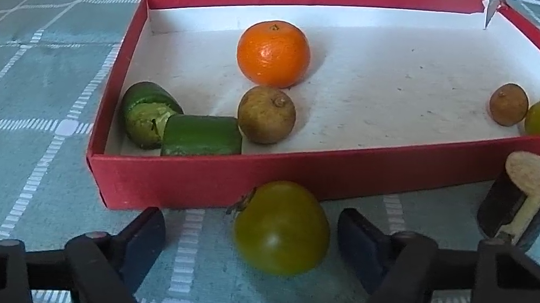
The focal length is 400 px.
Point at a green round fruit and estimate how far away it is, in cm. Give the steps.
Pixel: (279, 226)
Edge pixels: (233, 228), (329, 228)
Span in the image = 329 - 233 = 96 px
True span ≈ 3.4 cm
Depth = focal length · true span / span in the image = 400 · 3.4 / 96 = 14.2 cm
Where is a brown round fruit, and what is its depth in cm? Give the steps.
Pixel: (267, 112)
Edge pixels: (237, 111), (295, 120)
Span in the image = √((295 - 237)² + (120 - 111)²) = 59 px
True span ≈ 2.8 cm
Depth = focal length · true span / span in the image = 400 · 2.8 / 59 = 19.0 cm
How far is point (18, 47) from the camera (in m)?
0.302
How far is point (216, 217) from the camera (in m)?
0.170
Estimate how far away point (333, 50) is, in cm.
28.5
